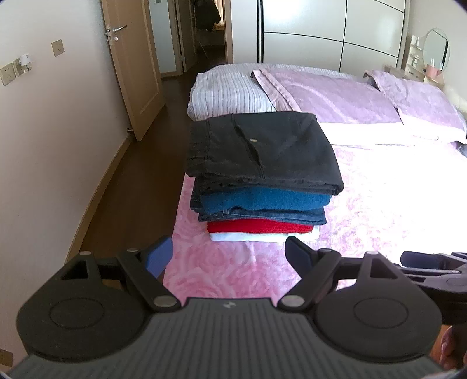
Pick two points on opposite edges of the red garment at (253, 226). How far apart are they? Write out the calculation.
True span ≈ 24.0 cm
Edges: (207, 226), (312, 226)
Apparent span = 312 − 207 = 105 px
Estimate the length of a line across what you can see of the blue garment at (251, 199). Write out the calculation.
True span ≈ 26.0 cm
Edges: (200, 201), (331, 196)
Apparent span = √((331 − 200)² + (201 − 196)²) = 131 px
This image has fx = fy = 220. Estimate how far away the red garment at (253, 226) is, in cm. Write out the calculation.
Depth = focal length × true span ÷ apparent span = 220 × 24.0 ÷ 105 = 50.3 cm
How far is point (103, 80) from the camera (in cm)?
121.9
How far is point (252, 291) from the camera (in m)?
0.406
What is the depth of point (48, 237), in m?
0.820
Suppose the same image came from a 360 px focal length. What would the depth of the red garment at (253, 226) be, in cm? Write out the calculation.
Depth = focal length × true span ÷ apparent span = 360 × 24.0 ÷ 105 = 82.3 cm
